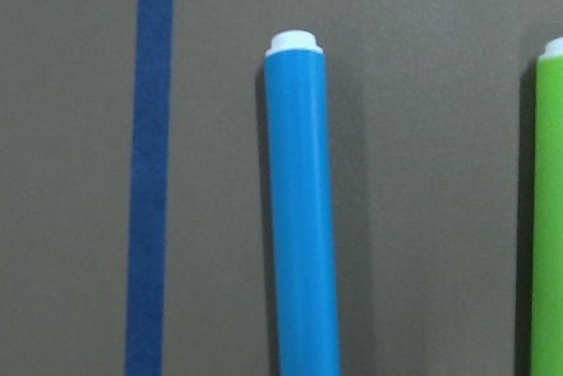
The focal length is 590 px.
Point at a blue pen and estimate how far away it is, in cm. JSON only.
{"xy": [295, 60], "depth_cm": 15.0}
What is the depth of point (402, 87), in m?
0.16
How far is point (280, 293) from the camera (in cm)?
15.1
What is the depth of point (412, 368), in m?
0.16
